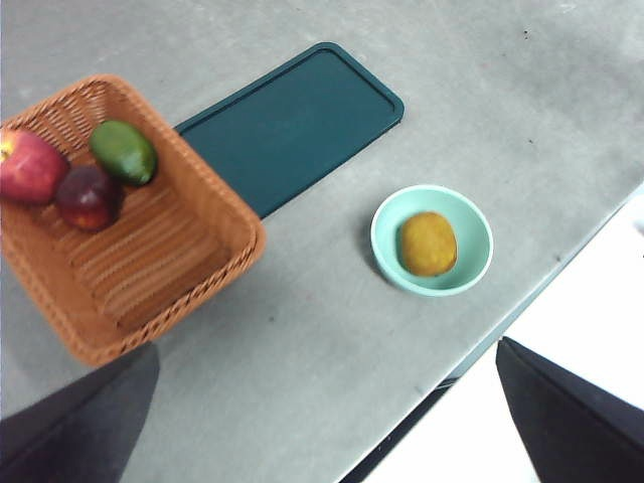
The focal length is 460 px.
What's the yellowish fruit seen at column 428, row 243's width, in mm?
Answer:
approximately 58 mm
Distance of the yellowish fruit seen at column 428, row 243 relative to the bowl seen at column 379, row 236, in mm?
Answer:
approximately 53 mm
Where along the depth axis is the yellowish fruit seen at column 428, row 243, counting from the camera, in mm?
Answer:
approximately 460 mm
